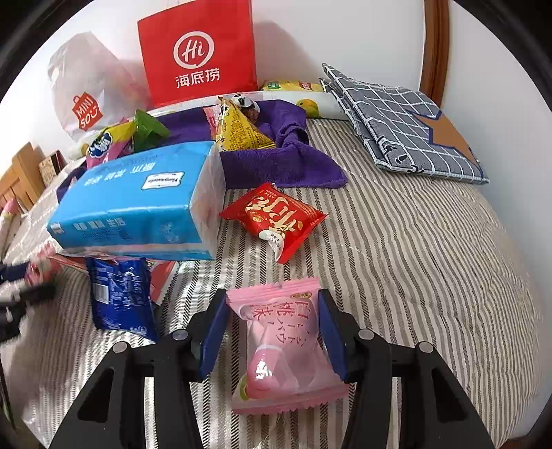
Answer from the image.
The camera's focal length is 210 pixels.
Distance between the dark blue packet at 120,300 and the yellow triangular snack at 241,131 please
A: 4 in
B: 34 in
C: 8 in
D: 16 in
C
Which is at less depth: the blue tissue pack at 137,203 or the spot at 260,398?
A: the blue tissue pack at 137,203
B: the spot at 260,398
B
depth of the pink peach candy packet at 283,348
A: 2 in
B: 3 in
B
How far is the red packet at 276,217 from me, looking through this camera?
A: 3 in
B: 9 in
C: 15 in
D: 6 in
D
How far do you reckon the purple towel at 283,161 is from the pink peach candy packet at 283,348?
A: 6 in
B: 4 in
A
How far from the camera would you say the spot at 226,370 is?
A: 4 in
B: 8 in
A
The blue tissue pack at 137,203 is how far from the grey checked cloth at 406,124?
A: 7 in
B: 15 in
B
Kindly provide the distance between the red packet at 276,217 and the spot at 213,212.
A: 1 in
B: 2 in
B
